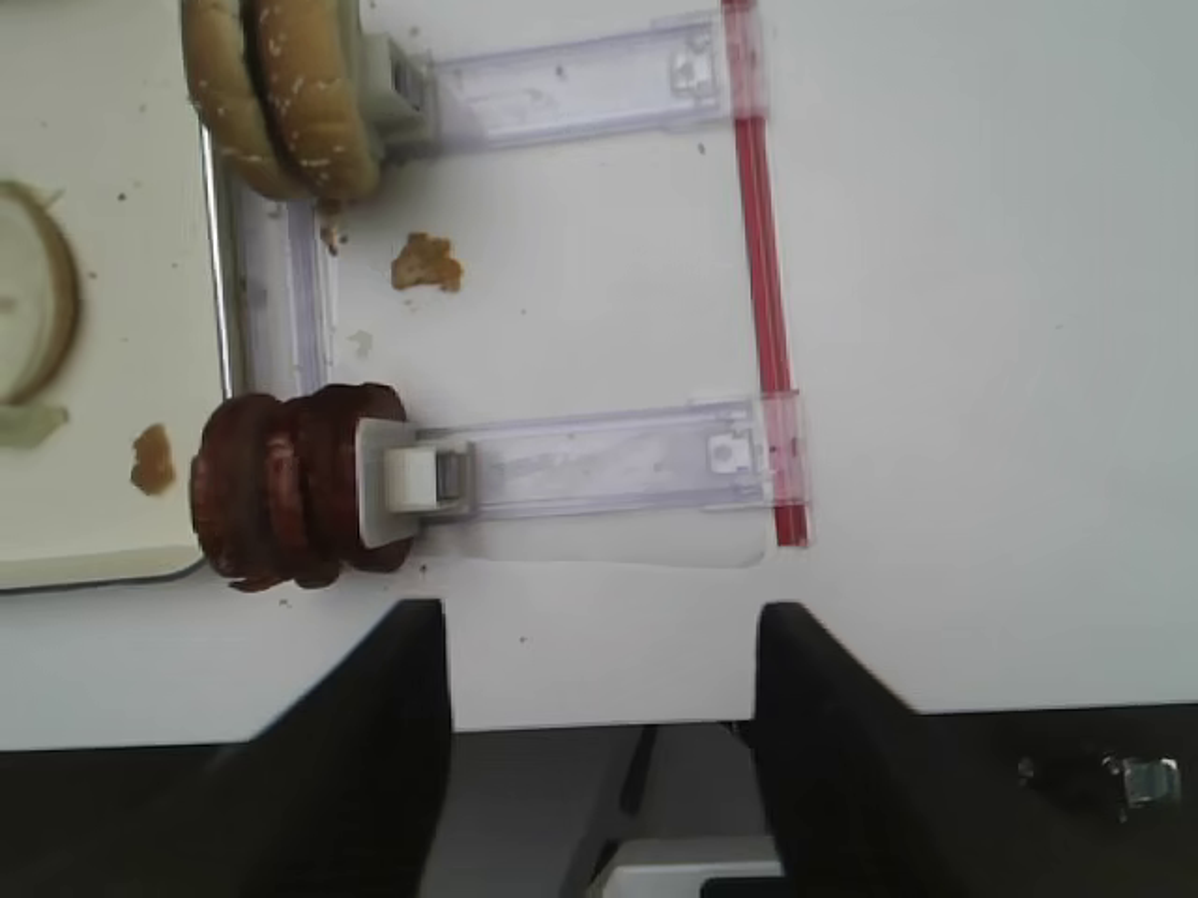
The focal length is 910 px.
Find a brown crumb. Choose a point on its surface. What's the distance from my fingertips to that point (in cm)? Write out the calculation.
Where the fingertips would meet: at (600, 607), depth ≈ 12.2 cm
Brown crumb: at (422, 262), depth ≈ 32.8 cm
Forward = object depth - fingertip depth = 32.8 - 12.2 = 20.6 cm
Right of the fingertips ≈ -6.5 cm
Down from the fingertips ≈ -8.2 cm
Total distance = √(forward² + right² + down²) = √(20.6² + (-6.5)² + (-8.2)²) = 23.1 cm
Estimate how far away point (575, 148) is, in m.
0.323
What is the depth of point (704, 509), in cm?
31.2
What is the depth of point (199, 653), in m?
0.335
